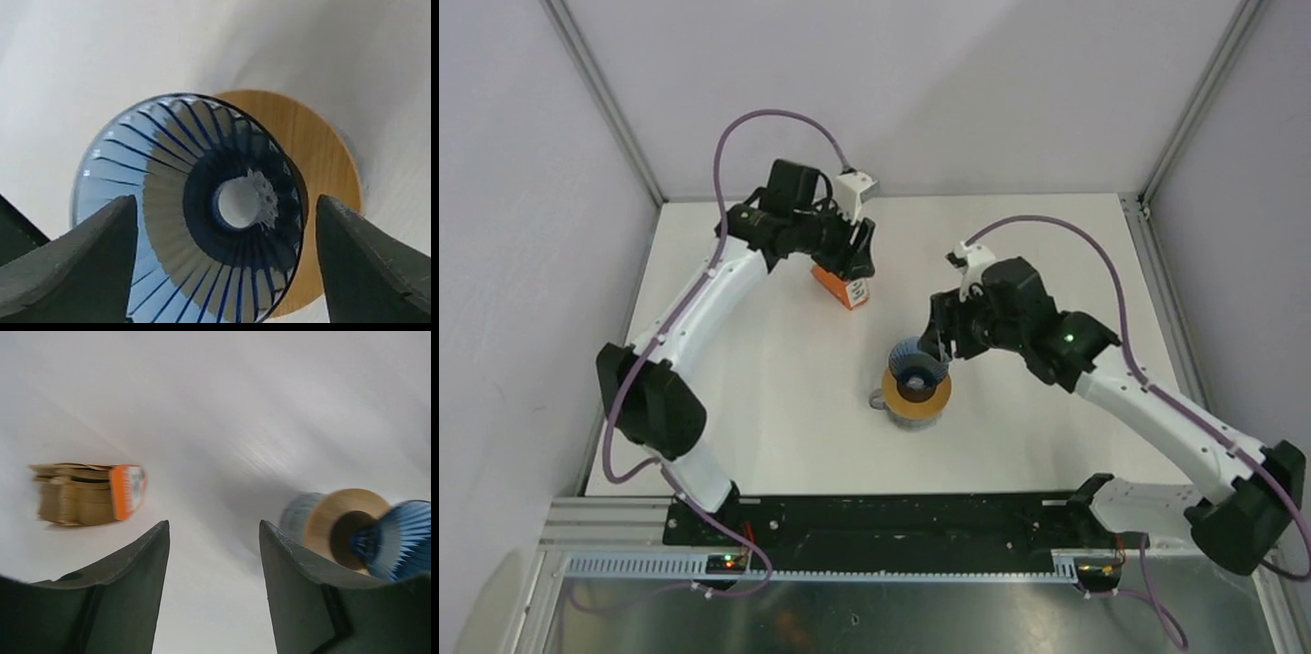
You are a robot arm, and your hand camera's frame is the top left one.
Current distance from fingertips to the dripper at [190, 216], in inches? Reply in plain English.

The separation between the fingertips and the dripper at [190, 216] measures 4.3 inches.

